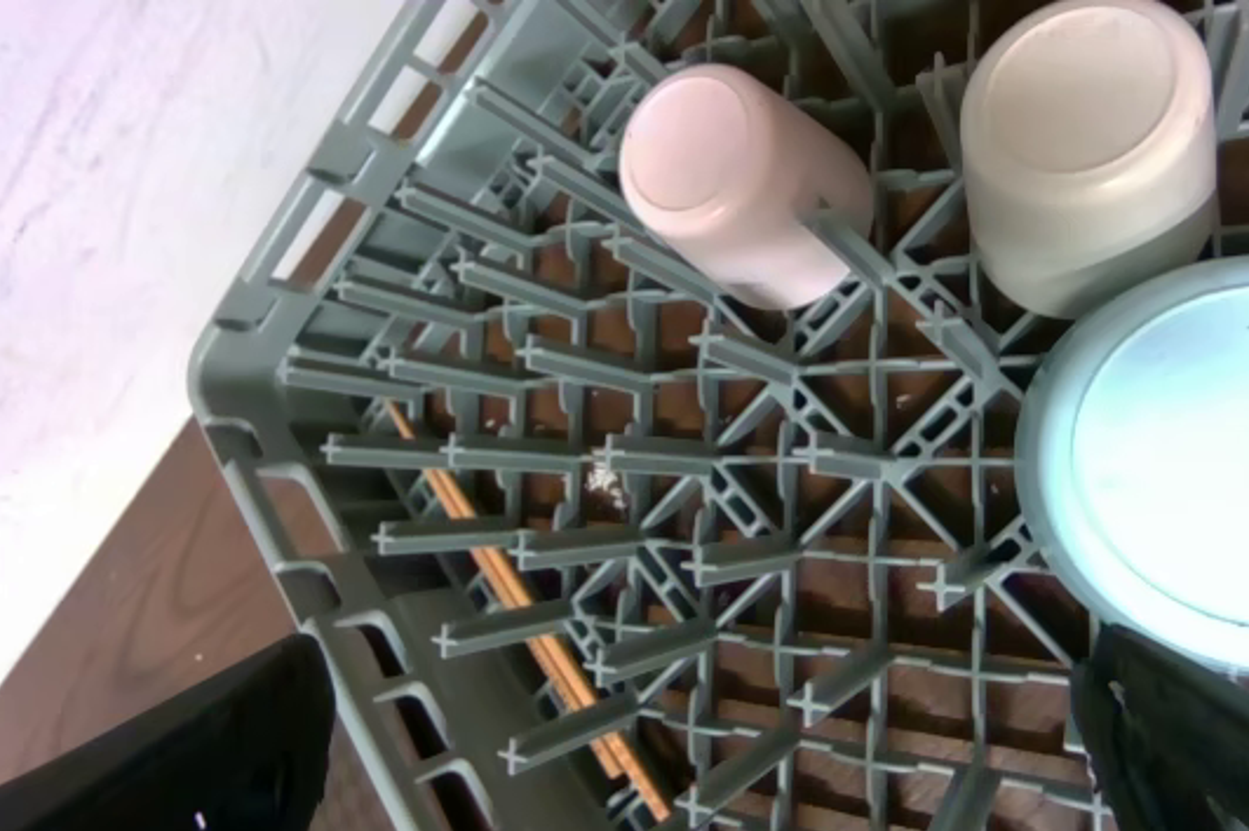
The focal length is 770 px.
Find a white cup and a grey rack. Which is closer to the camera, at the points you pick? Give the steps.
White cup: at (1088, 127), depth ≈ 18.9 cm
Grey rack: at (562, 365), depth ≈ 31.9 cm
Compare the depths: 18.9 < 31.9
Closer: white cup
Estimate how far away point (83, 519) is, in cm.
57.6
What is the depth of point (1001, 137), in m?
0.197
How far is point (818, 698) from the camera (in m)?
0.236
